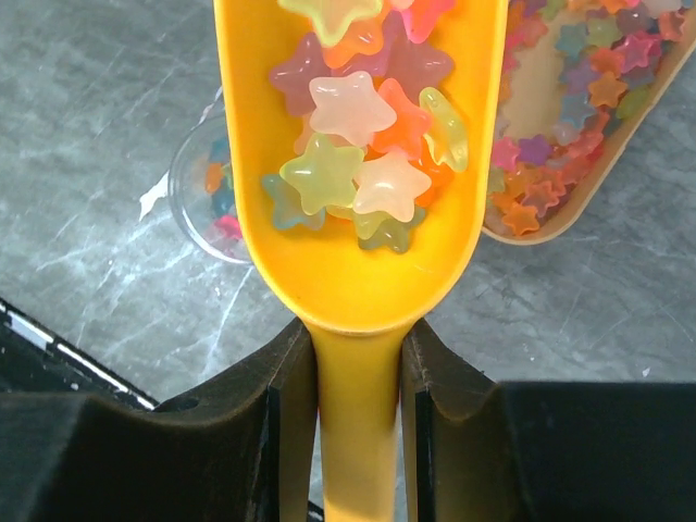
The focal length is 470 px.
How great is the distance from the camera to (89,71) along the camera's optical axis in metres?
0.313

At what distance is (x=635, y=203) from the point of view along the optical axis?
295 millimetres

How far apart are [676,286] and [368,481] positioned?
0.274 metres

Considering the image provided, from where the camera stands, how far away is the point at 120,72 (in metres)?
0.311

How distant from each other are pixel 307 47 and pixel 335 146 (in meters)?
0.023

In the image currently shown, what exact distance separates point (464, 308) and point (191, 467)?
0.277m

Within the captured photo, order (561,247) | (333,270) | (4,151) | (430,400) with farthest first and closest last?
(4,151) > (561,247) > (333,270) > (430,400)

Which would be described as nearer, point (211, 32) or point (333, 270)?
point (333, 270)

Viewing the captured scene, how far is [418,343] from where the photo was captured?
108 millimetres

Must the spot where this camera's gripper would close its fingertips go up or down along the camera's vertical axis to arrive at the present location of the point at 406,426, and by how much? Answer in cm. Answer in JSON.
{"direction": "down", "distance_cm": 2.1}

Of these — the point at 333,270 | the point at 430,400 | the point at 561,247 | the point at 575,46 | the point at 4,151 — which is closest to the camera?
the point at 430,400

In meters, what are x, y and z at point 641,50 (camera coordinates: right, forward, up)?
(0.169, 0.258, 0.121)

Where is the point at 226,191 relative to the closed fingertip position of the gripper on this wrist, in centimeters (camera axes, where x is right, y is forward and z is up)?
(-8.4, 16.5, 6.3)

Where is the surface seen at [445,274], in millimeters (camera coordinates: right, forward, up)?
(24, 113, -3)

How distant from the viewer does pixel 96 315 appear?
332mm

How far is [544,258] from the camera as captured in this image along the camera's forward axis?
0.304 metres

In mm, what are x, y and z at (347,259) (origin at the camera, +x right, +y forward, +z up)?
(0, 123, 0)

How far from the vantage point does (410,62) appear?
4.18 inches

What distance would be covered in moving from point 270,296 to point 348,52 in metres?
0.232

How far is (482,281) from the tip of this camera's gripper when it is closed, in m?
0.181

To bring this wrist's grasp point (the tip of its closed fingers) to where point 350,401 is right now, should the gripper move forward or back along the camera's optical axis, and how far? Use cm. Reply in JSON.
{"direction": "back", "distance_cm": 2.4}

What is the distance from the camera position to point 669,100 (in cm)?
28.6

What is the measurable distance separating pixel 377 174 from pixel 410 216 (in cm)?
1.3

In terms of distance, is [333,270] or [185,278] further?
[185,278]

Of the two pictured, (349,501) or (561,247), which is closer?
(349,501)

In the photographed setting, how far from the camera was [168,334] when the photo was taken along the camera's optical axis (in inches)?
12.98

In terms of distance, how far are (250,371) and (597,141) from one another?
10.13 inches
